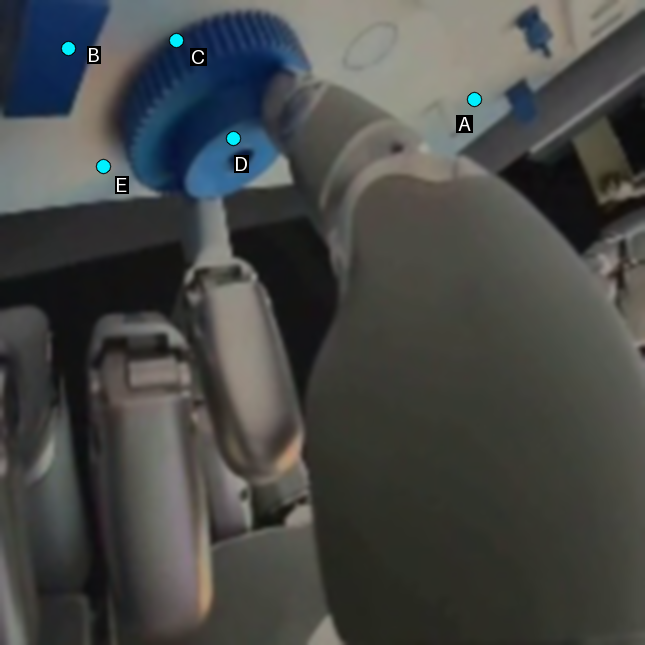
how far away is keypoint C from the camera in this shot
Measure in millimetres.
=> 97 millimeters.
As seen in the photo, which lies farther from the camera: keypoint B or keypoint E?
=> Keypoint E.
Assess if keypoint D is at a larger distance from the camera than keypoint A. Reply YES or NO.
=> NO.
